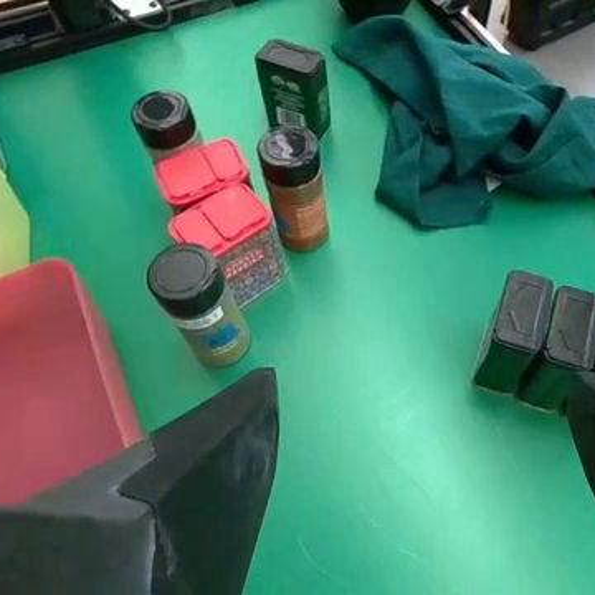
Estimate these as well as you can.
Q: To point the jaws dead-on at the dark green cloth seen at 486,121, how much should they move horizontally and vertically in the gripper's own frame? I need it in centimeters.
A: 8.3 cm right, then 3.9 cm up
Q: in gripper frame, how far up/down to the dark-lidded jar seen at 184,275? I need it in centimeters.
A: 4.5 cm down
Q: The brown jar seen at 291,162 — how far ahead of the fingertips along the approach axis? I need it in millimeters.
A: 292 mm
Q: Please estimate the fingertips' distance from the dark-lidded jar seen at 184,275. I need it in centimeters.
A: 25.9 cm
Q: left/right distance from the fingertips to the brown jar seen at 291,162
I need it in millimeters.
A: 72 mm left
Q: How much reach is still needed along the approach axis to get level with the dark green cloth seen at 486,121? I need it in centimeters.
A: 38.9 cm
